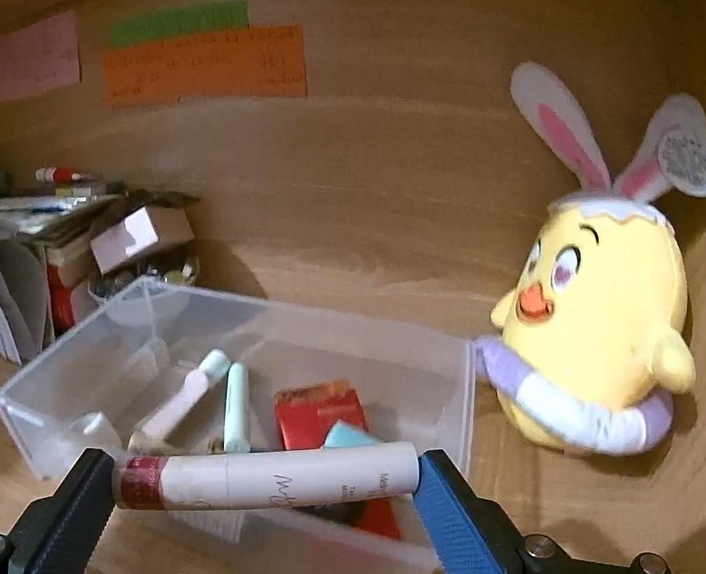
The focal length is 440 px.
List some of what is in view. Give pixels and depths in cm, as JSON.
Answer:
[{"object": "red packet", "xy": [319, 415], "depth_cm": 26.8}]

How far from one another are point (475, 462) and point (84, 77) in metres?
0.50

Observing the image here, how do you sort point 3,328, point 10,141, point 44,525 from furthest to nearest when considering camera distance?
1. point 10,141
2. point 3,328
3. point 44,525

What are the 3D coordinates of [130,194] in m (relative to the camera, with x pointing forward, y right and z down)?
(0.355, -0.196, -0.089)

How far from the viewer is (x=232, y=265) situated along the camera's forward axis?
426 millimetres

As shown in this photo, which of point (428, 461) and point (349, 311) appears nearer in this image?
point (428, 461)

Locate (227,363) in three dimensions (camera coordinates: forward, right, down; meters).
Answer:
(0.328, -0.097, 0.059)

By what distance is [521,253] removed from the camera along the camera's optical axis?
0.37m

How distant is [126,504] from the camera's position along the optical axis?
93 mm

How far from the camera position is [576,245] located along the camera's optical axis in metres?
0.25

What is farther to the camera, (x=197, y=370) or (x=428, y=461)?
(x=197, y=370)

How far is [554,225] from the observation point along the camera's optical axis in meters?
0.28

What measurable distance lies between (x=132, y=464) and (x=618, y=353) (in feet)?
0.82

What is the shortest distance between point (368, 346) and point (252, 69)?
251mm

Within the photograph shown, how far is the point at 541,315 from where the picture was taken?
0.871ft

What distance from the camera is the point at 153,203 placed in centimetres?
35.7

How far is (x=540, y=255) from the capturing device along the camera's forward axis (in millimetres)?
285

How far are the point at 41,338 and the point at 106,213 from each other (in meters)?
0.14
